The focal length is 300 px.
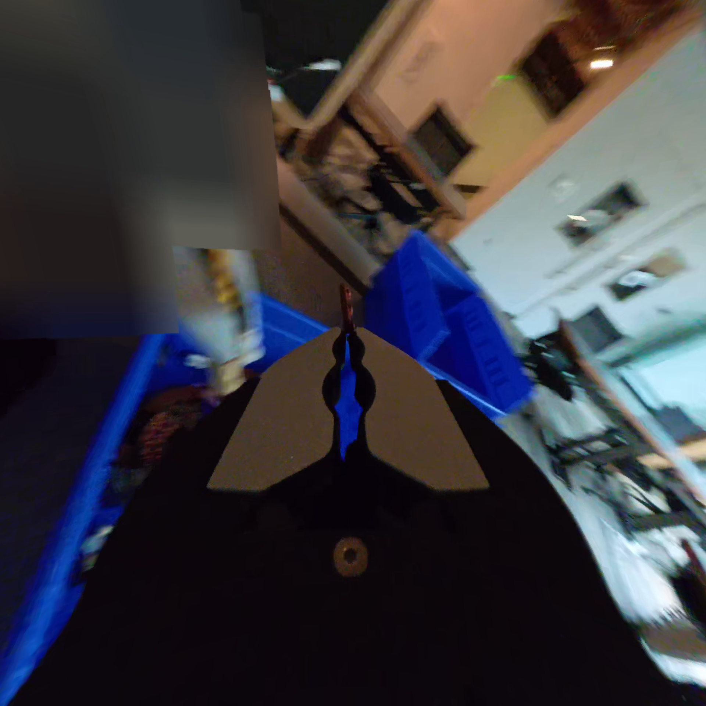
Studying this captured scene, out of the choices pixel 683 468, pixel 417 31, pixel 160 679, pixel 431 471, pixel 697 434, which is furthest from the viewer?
pixel 417 31

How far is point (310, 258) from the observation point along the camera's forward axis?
1.806 feet

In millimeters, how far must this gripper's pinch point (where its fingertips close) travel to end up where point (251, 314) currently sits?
53

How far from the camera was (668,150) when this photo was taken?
3317mm

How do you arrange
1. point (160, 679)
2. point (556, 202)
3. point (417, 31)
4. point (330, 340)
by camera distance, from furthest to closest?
1. point (417, 31)
2. point (556, 202)
3. point (330, 340)
4. point (160, 679)

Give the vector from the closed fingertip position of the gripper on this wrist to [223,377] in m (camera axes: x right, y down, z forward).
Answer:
(-0.064, 0.023, 0.005)

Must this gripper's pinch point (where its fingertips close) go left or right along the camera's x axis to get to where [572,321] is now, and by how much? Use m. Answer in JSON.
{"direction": "right", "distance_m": 1.921}

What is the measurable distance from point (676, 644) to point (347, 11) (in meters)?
3.61

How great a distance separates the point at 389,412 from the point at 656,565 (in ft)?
15.17

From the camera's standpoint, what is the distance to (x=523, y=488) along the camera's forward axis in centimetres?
6.4

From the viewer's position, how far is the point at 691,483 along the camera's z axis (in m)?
2.12

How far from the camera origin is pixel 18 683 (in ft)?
0.35

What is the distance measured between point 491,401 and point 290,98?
1.718 feet

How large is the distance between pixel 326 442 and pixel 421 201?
1.89 m

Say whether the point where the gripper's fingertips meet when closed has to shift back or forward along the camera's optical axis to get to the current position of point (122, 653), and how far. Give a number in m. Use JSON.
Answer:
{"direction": "back", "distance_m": 0.104}

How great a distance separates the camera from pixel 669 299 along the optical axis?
13.334 feet

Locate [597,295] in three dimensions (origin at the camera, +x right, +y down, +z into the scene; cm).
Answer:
(353.0, -83.5, 427.2)

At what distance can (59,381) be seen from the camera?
22.2 centimetres

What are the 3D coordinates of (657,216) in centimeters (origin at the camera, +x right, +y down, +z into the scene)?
(373.8, -167.1, 363.4)

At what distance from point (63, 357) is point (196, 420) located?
0.11m

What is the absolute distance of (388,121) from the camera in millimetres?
1646

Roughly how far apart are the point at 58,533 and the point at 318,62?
523 millimetres

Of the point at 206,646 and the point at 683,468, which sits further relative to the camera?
the point at 683,468

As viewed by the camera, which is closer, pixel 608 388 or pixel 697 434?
pixel 608 388

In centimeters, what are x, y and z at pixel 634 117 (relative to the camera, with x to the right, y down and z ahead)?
(310.4, -259.4, 326.2)

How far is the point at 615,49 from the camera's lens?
161.16 inches

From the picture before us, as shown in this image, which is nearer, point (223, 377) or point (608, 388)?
point (223, 377)
